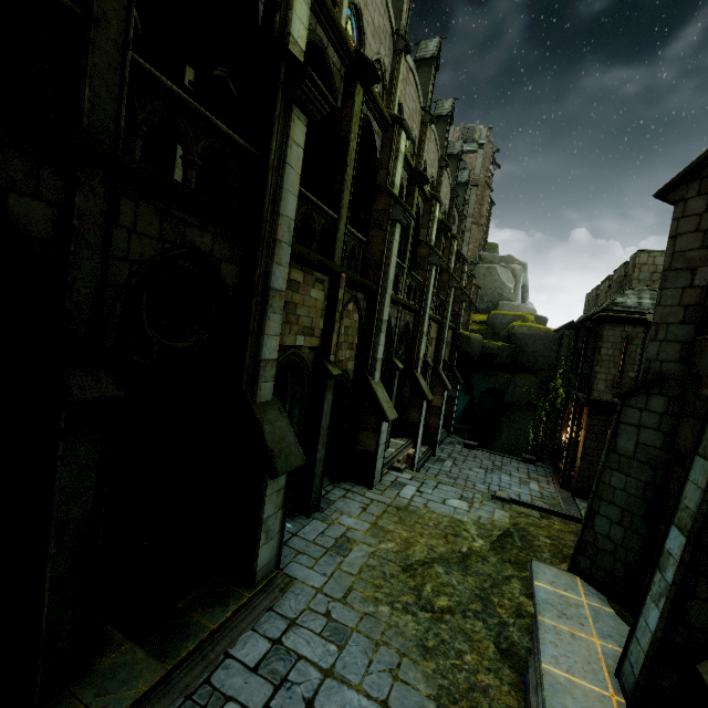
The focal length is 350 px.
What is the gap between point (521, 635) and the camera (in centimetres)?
636

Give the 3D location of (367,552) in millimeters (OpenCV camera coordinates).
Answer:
(326, 4676, 8336)

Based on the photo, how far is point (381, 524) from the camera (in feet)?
31.6

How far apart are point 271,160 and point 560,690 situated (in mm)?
9502

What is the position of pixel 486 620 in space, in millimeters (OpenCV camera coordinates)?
(2497, 5026, 6688)

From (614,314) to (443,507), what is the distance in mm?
13578

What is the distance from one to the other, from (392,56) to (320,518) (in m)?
21.5

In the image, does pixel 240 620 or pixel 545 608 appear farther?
pixel 545 608

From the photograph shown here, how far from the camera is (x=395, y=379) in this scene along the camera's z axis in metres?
14.8

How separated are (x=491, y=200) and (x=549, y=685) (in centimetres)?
5017

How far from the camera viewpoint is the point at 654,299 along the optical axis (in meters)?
17.5

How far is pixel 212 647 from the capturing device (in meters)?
5.28

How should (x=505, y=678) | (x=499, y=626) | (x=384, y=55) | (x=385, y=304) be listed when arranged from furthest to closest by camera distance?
1. (x=384, y=55)
2. (x=385, y=304)
3. (x=499, y=626)
4. (x=505, y=678)

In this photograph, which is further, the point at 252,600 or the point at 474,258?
the point at 474,258

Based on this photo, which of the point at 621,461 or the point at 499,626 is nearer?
the point at 499,626

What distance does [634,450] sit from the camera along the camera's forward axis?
7.24 m

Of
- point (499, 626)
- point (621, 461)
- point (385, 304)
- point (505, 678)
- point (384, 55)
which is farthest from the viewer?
point (384, 55)

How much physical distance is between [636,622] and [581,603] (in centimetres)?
198

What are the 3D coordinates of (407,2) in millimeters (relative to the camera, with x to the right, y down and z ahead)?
(2766, -18107, 18250)

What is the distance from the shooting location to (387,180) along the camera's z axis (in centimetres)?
1163

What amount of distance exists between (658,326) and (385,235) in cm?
760

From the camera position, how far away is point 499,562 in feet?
27.7

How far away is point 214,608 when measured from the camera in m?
5.76
